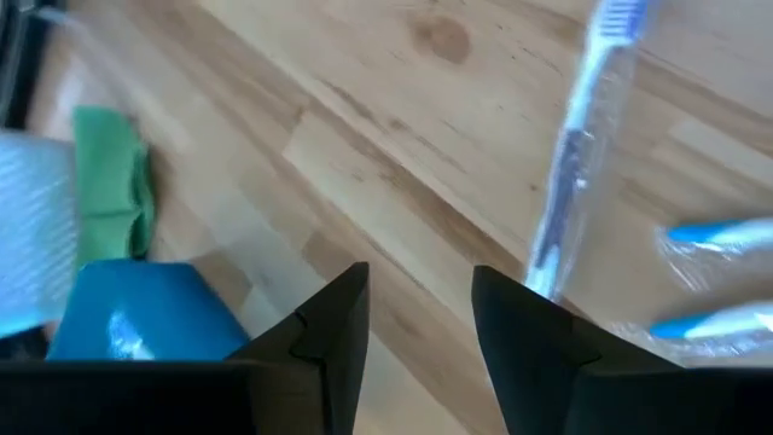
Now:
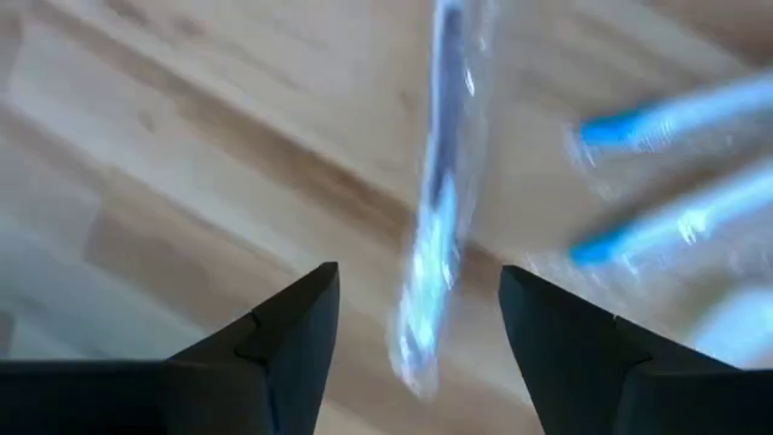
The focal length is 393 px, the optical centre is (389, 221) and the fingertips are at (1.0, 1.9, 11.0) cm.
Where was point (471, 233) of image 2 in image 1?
[566, 293]
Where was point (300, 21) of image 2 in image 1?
[468, 129]
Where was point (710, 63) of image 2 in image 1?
out of view
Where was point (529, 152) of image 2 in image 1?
[623, 241]
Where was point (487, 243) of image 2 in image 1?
[580, 305]
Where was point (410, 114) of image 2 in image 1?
[533, 200]
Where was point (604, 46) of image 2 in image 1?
[697, 170]
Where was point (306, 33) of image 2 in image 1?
[471, 137]
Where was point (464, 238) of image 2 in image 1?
[560, 295]
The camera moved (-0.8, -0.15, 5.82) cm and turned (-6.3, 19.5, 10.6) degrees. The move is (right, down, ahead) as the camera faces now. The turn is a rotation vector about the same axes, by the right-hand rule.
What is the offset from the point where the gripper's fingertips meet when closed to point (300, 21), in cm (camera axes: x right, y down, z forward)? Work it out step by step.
Same point in image 1: (468, 129)
Lens distortion: small
With the camera's turn undone = (468, 129) rotated by (6.3, -19.5, -10.6) degrees = (311, 81)
Disparity in y = 81 - 21 = 60 px
Pixels from centre = 81 - 221 = -140 px
Depth = (focal length * move down - pixels from centre * move ahead) / disparity = (393 * (-0.15) - (-140) * 5.82) / 60 = (-58.95 - (-814.8)) / 60 = 755.85 / 60 = 12.6 cm
Right of the camera = (x - centre x) * depth / focal length = (300 - 389) * 12.6 / 393 = -2.9 cm
Down from the camera = (y - centre y) * depth / focal length = (21 - 221) * 12.6 / 393 = -6.4 cm
From the fingertips = (right, down, depth) - fingertips = (-2.9, -6.4, 12.6) - (1.0, 1.9, 11.0) = (-3.9, -8.3, 1.6) cm
Is that point where the fingertips would close? no
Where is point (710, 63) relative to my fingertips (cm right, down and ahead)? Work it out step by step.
Same point in image 1: out of view, so can't triangulate
Estimated depth ≈ 11.0 cm
Right of the camera = (x - centre x) * depth / focal length = (710 - 389) * 11.0 / 393 = 9.0 cm
Down from the camera = (y - centre y) * depth / focal length = (63 - 221) * 11.0 / 393 = -4.4 cm
From the fingertips = (right, down, depth) - fingertips = (9.0, -4.4, 11.0) - (1.0, 1.9, 11.0) = (8.0, -6.3, 0.0) cm
Is that point where the fingertips would close? no
